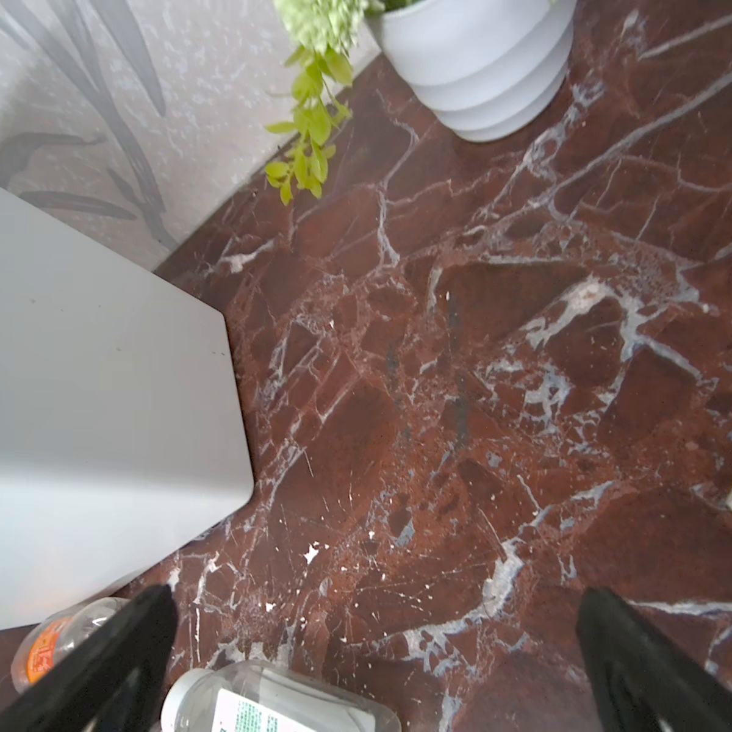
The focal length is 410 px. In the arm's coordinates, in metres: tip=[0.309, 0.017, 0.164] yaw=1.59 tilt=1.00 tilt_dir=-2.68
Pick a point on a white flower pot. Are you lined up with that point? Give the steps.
White flower pot: at (477, 54)
Spot straight below the gripper: (531, 574)
Offset right in the picture: about 0.029 m (measured in the arm's xy plane; from this camera angle, the point appears left of the landing spot)
Offset up in the picture: about 0.252 m
Picture right, in the arm's axes = (cos(yaw), sin(yaw)) = (cos(1.59), sin(1.59)) = (-0.019, 1.000)
Picture up, in the arm's axes = (-sin(yaw), cos(yaw)) = (-1.000, -0.019)
Move = offset right * picture right + offset up * picture up = 0.029 * (-0.019, 1.000) + 0.252 * (-1.000, -0.019) = (-0.253, 0.024) m
Target = tip + move = (0.309, 0.017) + (-0.253, 0.024) = (0.056, 0.041) m
Length of the move = sqrt((-0.253)^2 + 0.024^2) = 0.254 m
Lined up (within 0.02 m)? 0.254 >= 0.02, so no
